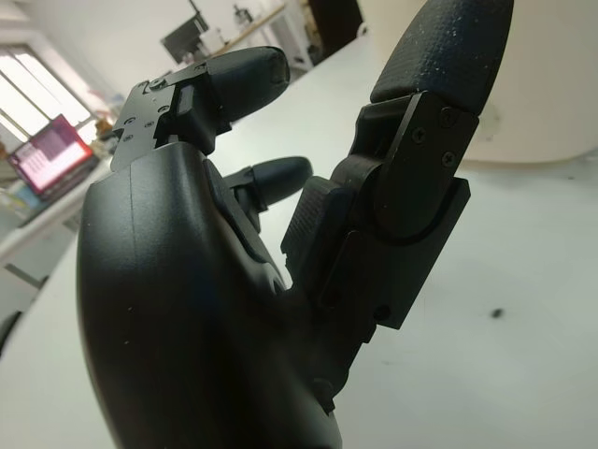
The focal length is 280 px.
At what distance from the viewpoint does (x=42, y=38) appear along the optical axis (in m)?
2.635

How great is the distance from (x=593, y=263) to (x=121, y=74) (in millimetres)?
3580

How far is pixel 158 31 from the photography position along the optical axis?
2618 millimetres

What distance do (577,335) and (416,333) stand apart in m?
0.074

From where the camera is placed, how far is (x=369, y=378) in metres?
0.160

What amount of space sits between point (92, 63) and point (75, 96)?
40.3 centimetres

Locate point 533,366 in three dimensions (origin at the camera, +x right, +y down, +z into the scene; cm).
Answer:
(11.6, 7.1, 13.0)

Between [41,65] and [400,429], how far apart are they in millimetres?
3962

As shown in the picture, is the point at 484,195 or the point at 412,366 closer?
the point at 412,366

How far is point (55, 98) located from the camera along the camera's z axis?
2.731 metres

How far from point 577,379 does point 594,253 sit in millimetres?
72

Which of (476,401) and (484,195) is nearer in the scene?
(476,401)

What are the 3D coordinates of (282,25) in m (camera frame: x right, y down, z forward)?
(-0.077, -1.647, 2.383)

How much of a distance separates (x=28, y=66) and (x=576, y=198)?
3.918 meters

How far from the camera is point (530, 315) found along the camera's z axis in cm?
14.5

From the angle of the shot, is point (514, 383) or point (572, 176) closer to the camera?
point (514, 383)

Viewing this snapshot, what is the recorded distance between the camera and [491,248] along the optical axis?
180mm

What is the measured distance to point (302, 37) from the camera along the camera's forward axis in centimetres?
239.1

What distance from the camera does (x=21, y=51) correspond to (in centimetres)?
257.1

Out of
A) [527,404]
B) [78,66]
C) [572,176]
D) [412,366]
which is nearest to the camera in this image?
[527,404]

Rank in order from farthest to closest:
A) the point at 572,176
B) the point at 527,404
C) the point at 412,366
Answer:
1. the point at 572,176
2. the point at 412,366
3. the point at 527,404

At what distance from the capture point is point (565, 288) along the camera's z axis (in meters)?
0.145

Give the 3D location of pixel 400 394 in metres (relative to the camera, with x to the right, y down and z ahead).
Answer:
(0.058, 0.094, 0.148)
